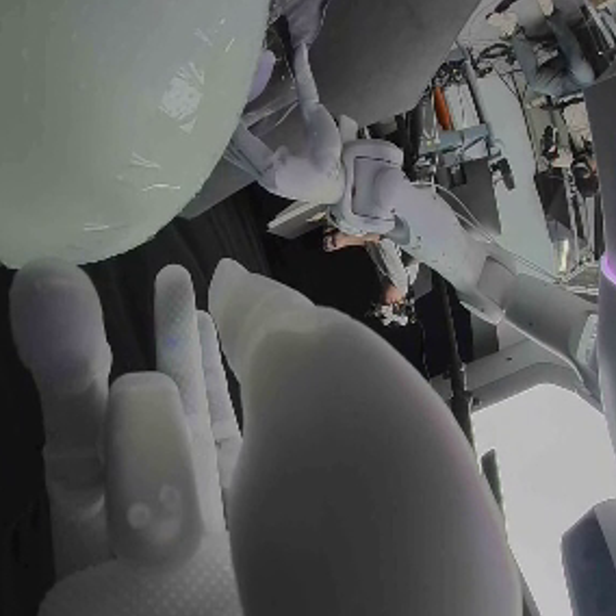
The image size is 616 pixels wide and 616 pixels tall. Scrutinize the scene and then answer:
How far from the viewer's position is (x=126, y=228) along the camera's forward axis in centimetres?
10.2

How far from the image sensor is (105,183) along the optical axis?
0.078 metres

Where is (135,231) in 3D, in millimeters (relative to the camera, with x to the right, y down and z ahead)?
(-69, -28, 107)

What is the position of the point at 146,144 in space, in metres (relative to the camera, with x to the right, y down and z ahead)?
(-0.049, -0.044, 0.081)

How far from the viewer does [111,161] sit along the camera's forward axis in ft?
0.246

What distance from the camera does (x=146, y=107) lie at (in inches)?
2.89

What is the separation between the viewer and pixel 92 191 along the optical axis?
0.076 m

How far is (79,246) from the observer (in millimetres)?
90

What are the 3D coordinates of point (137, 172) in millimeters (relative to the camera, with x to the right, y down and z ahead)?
(-54, -39, 85)

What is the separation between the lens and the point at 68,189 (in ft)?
0.230

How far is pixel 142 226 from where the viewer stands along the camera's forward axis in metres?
0.108

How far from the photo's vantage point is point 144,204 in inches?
3.85

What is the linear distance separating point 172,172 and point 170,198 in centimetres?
1.2
